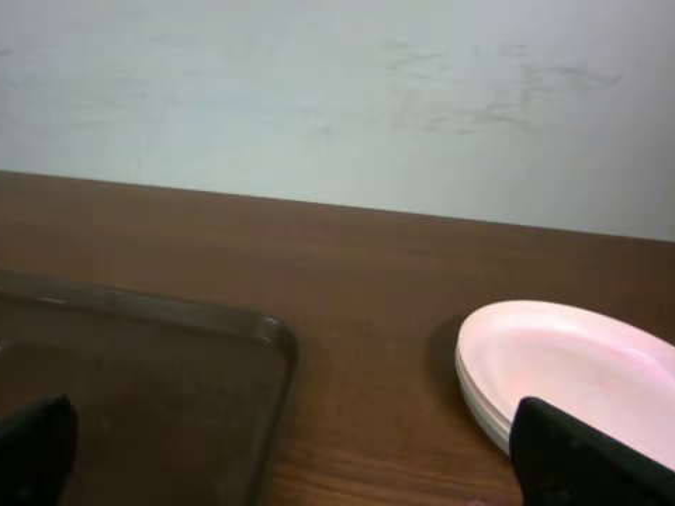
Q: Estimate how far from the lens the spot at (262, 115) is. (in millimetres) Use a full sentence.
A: The z-distance from the camera to the spot at (262, 115) is 588mm.
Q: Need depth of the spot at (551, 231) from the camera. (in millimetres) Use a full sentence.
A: The spot at (551, 231) sits 619mm from the camera.
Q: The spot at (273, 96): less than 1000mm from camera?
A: Yes.
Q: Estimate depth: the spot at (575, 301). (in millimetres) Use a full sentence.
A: In this image, the depth of the spot at (575, 301) is roughly 471mm.
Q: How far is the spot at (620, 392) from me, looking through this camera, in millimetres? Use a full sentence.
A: From where the picture was taken, the spot at (620, 392) is about 358mm away.
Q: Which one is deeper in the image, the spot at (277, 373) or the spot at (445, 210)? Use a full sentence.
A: From the camera's viewpoint, the farther of the spot at (445, 210) and the spot at (277, 373) is the spot at (445, 210).
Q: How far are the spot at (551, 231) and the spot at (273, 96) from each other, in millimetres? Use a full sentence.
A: A string stretched from the spot at (551, 231) to the spot at (273, 96) would measure 399mm.
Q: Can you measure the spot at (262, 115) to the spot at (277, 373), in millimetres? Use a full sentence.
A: The distance separating the spot at (262, 115) and the spot at (277, 373) is roughly 370mm.
